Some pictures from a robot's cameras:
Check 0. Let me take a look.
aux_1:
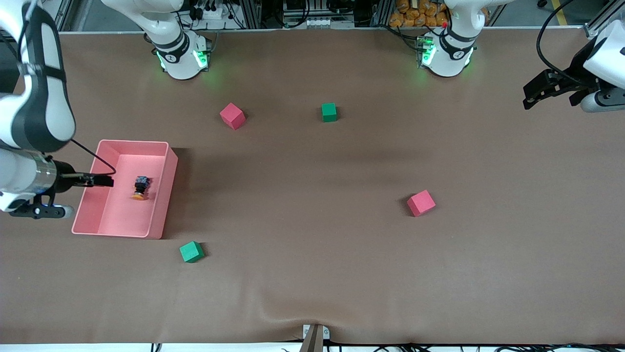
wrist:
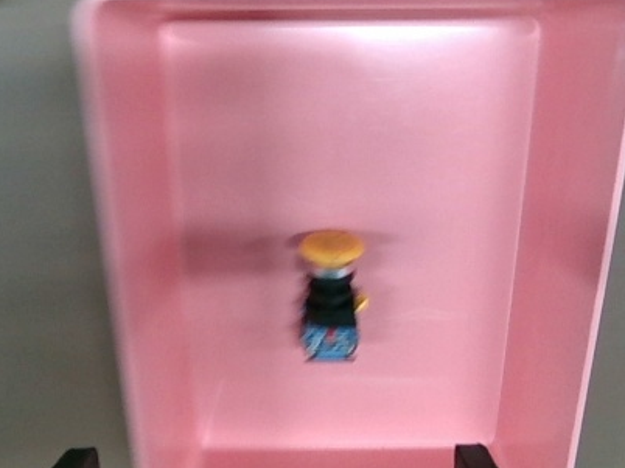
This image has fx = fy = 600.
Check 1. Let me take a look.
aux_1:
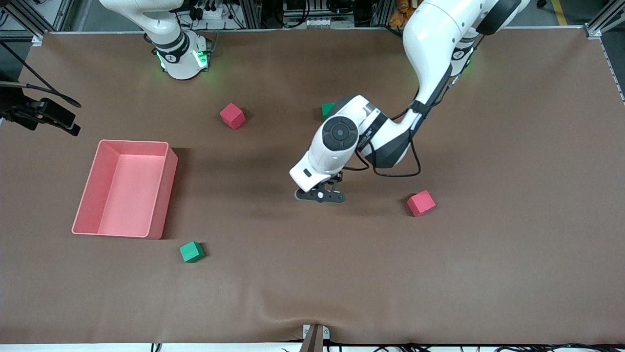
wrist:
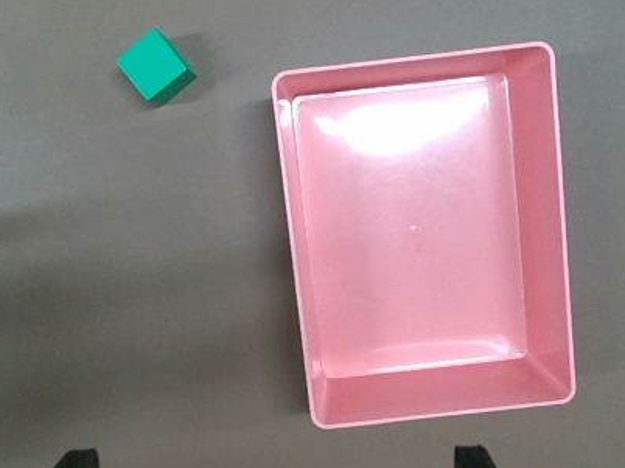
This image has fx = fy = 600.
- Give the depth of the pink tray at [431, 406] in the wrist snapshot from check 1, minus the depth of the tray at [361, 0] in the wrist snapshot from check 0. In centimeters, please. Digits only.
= 30.2
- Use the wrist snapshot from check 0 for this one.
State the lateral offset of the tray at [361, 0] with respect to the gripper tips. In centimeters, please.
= right by 3.1
